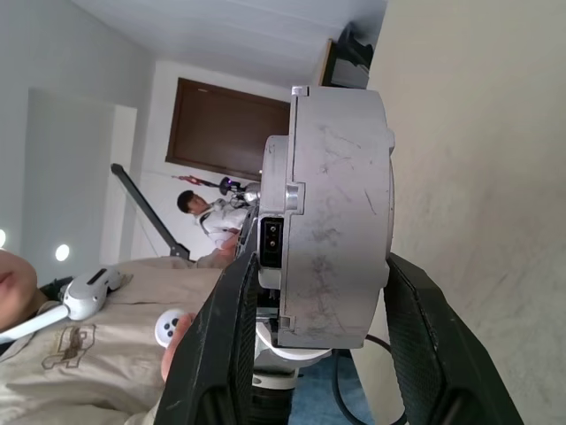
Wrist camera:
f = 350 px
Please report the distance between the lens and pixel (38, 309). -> 64.7 cm
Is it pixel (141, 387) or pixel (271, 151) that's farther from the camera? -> pixel (141, 387)
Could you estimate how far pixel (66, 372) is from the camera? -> 53.0 cm
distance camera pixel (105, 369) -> 54.1 cm
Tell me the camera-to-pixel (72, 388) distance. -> 51.4 cm
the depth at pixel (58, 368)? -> 53.5 cm
